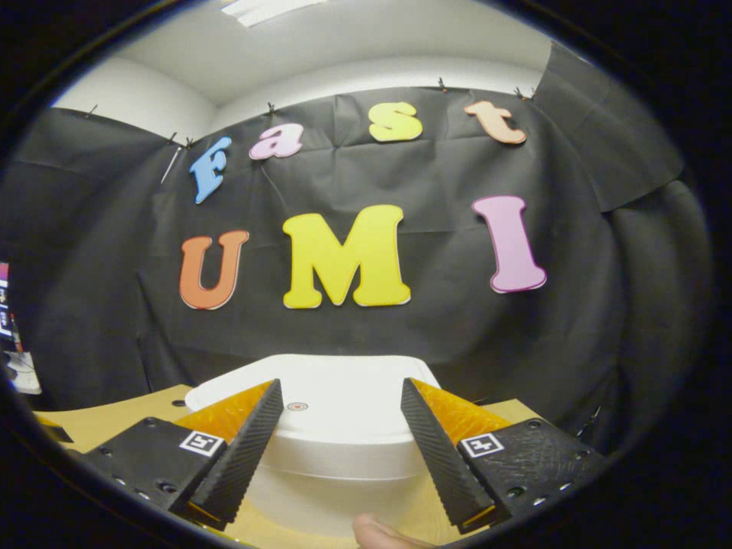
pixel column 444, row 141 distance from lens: 68.0 cm.
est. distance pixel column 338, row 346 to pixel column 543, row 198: 78.1 cm.
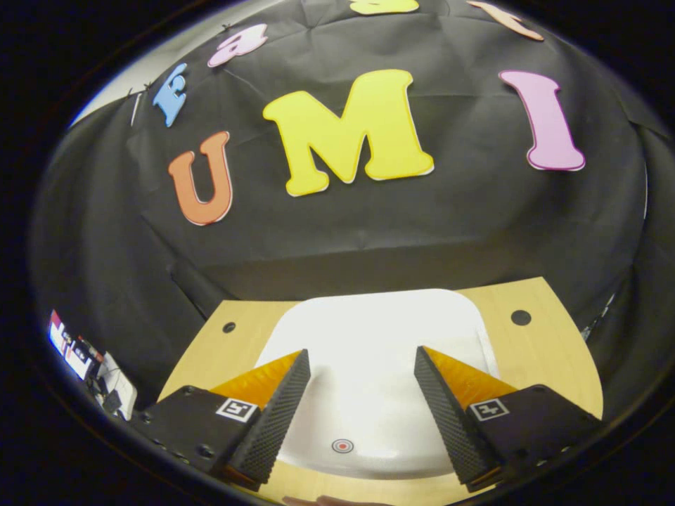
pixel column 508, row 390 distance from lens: 6.5 cm.
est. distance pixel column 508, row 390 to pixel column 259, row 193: 62.7 cm.
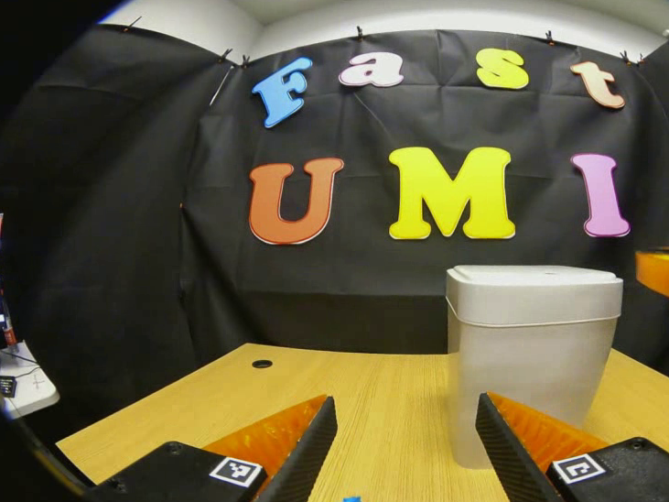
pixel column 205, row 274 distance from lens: 84.7 cm.
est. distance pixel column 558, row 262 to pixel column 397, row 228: 44.7 cm.
